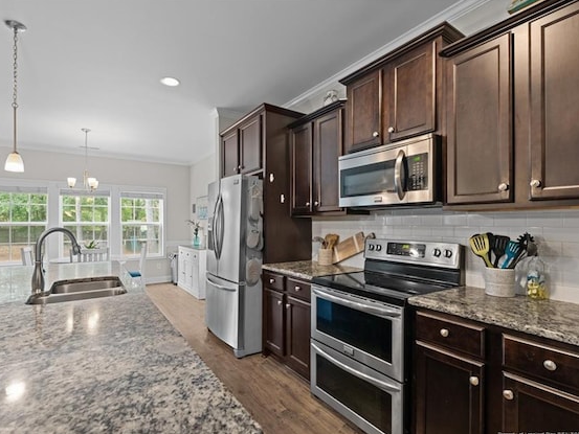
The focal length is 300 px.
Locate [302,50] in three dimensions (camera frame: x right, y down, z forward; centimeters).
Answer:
(10, -138, 253)

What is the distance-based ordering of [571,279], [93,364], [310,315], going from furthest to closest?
[310,315]
[571,279]
[93,364]

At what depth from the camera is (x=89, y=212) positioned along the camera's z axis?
18.7ft

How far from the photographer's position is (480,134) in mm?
1693

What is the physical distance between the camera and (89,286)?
6.47 feet

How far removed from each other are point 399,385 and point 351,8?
7.73ft

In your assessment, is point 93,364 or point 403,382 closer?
point 93,364

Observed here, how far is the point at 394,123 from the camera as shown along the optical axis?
6.89 ft

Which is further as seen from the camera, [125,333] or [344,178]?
[344,178]

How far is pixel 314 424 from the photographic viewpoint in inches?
79.4

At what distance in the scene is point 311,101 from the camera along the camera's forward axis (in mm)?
3372

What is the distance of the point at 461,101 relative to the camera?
5.80 ft

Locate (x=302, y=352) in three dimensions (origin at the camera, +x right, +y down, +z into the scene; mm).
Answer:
(96, 1107, 2484)

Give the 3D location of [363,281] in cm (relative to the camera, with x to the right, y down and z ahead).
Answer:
(51, 45, 214)

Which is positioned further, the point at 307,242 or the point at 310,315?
the point at 307,242

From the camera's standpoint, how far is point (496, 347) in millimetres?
1373

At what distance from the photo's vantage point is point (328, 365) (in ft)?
6.98

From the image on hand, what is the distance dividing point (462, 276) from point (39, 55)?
12.1 feet

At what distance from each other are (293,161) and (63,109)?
2.96 metres

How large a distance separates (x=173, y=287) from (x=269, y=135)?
4.32 meters

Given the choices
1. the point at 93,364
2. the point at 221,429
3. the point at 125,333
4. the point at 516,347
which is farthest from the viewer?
the point at 516,347

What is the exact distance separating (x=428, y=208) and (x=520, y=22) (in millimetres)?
1149

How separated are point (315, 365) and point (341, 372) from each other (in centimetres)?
27
